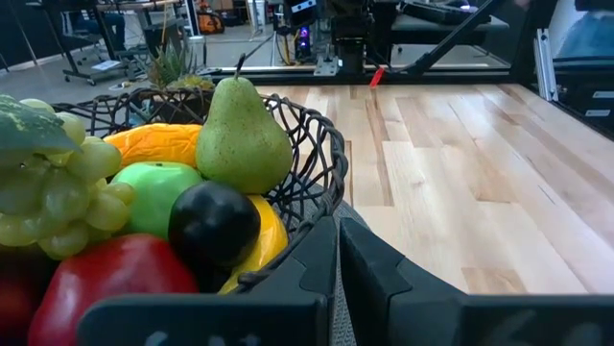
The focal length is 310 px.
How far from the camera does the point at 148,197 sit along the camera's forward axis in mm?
196

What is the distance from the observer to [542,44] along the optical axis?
56.7cm

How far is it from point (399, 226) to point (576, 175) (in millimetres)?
193

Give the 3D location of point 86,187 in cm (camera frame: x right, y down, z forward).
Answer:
(-12.0, 0.6, 16.6)

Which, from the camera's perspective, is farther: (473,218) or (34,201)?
(473,218)

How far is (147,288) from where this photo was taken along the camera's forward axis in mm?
157

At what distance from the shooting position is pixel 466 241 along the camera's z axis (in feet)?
0.80

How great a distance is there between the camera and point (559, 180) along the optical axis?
0.29 meters

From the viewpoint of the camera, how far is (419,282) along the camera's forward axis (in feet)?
0.20

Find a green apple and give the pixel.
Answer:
(159, 191)

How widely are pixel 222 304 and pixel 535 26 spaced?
771 mm

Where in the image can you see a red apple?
(120, 284)

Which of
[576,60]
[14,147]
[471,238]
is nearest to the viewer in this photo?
[14,147]

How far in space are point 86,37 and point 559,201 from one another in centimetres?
527.3

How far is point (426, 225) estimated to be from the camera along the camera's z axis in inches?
10.17

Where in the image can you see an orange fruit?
(158, 141)

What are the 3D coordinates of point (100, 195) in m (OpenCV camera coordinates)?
(-0.119, 0.011, 0.174)

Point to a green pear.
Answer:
(241, 137)

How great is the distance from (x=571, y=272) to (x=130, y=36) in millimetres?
5002

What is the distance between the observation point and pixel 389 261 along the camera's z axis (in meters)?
0.07

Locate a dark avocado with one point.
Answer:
(213,223)

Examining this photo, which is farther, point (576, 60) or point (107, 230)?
point (576, 60)
